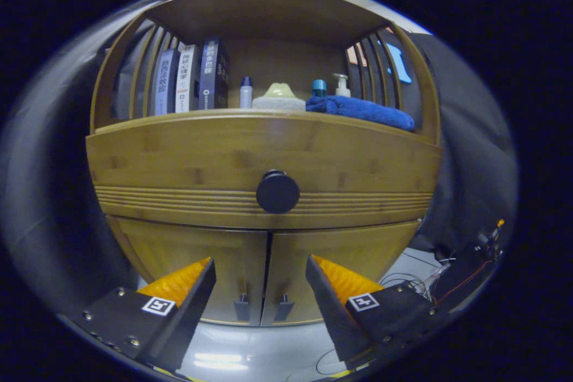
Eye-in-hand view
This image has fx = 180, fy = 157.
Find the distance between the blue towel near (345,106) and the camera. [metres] 0.207 m.
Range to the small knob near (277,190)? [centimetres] 14.1 cm.
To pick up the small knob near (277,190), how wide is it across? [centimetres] 3.5 cm.
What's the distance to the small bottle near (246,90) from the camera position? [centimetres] 36.6 cm.
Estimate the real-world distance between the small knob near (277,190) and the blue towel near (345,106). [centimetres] 19.0 cm.
